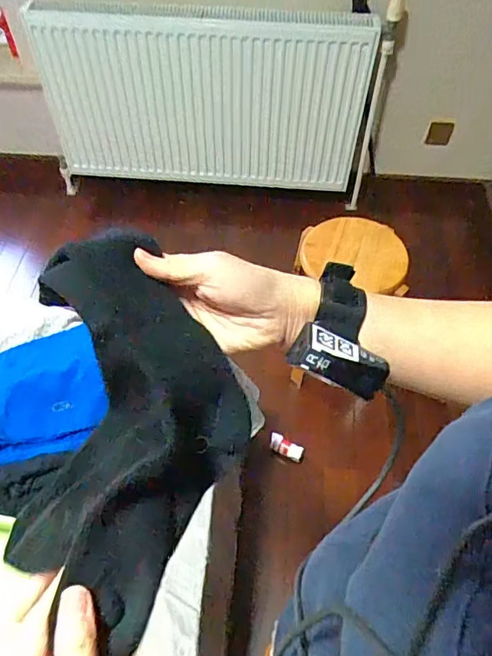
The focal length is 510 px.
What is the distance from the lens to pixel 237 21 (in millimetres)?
1323

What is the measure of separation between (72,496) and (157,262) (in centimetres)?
16.0

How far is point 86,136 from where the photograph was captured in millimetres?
1663

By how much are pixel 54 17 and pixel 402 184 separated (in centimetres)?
126.4

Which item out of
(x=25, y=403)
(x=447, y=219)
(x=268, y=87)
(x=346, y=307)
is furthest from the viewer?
(x=447, y=219)

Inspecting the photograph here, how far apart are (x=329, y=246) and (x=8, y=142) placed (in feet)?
3.793

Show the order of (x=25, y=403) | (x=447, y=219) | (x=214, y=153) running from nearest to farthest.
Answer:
(x=25, y=403), (x=214, y=153), (x=447, y=219)

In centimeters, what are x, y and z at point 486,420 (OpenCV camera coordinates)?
(12.5, 4.8, 26.5)

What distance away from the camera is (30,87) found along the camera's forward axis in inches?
60.98

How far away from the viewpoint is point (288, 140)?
5.534 feet

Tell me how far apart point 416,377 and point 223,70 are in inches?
52.60

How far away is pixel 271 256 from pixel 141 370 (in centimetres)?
184.9

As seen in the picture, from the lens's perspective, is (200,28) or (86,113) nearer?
(200,28)

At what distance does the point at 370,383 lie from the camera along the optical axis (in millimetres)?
365

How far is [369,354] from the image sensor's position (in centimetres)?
36.6

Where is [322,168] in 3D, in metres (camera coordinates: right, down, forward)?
(0.274, -0.569, 1.818)

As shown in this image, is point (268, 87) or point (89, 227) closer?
point (268, 87)

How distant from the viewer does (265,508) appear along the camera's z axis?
1.347 metres

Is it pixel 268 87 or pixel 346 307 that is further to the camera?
pixel 268 87

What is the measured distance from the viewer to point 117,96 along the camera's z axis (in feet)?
5.103

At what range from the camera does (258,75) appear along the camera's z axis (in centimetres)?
146.9

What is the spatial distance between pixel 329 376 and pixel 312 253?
0.955 meters

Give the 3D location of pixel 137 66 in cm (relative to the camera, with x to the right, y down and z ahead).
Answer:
(-31.2, -74.9, 145.4)
